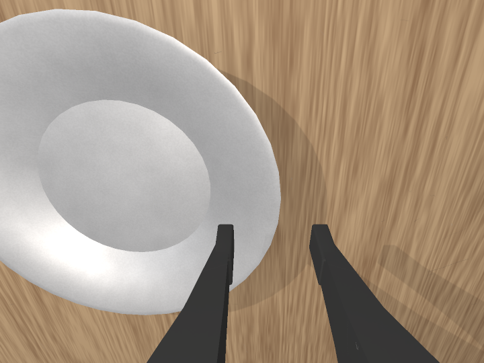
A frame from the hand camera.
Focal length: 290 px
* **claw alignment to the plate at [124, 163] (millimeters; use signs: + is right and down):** [-71, -19]
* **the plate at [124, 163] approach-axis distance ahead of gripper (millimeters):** 31
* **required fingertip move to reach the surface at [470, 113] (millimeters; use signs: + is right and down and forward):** [90, -43, 35]
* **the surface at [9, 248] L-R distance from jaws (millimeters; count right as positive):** -136
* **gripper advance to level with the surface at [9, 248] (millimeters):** 17
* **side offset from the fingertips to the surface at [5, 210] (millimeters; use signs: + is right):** -134
